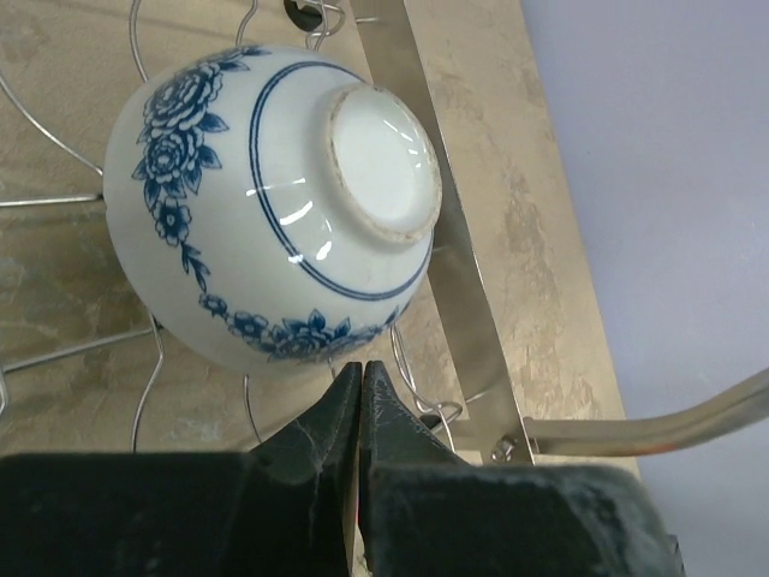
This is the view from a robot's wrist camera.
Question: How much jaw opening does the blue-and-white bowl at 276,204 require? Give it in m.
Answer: Around 0.100 metres, I'd say.

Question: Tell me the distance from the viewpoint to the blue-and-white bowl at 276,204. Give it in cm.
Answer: 11.8 centimetres.

